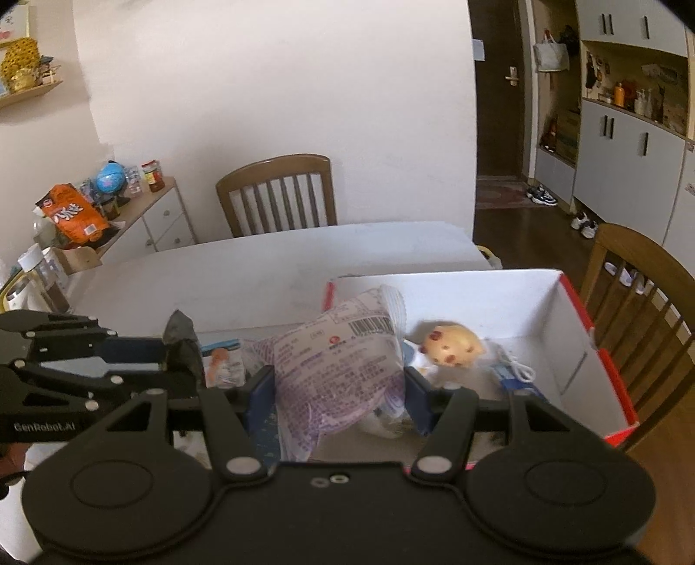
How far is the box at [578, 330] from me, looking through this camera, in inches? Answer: 10.3 inches
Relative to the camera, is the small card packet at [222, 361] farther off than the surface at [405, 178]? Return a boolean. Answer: false
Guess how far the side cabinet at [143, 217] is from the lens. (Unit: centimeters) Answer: 94.6 centimeters
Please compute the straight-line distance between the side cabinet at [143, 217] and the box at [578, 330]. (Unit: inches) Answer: 47.0 inches
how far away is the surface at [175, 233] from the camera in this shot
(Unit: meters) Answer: 1.164 meters
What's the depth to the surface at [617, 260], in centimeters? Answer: 146.8 centimeters
